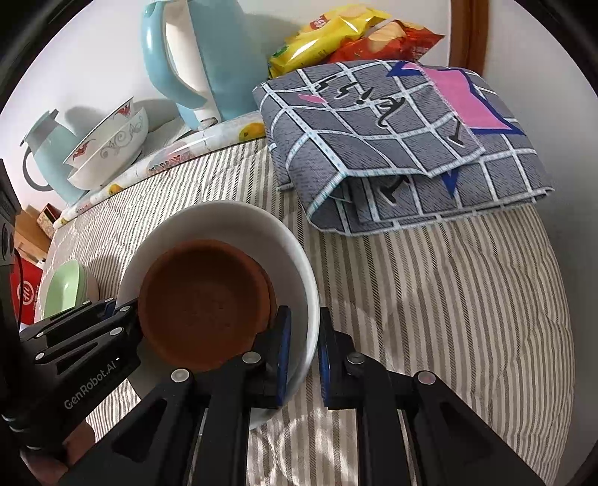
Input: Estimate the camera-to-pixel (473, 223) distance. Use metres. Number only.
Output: 0.151
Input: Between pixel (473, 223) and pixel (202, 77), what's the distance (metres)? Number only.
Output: 0.314
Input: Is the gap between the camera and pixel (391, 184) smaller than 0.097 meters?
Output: no
